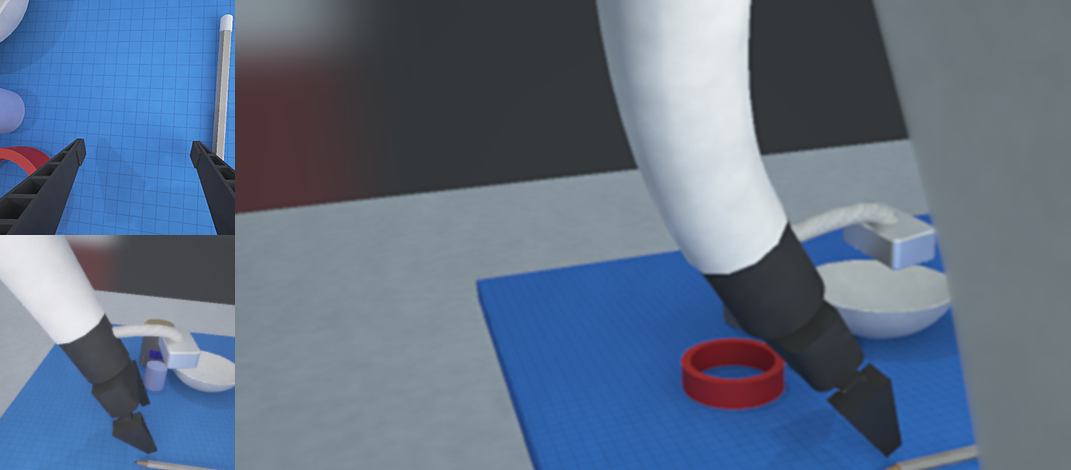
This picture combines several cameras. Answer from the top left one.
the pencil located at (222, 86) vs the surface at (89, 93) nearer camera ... The pencil located at (222, 86)
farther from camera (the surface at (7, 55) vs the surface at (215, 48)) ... The surface at (7, 55)
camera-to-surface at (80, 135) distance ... 162 mm
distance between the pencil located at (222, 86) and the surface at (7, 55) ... 212 mm
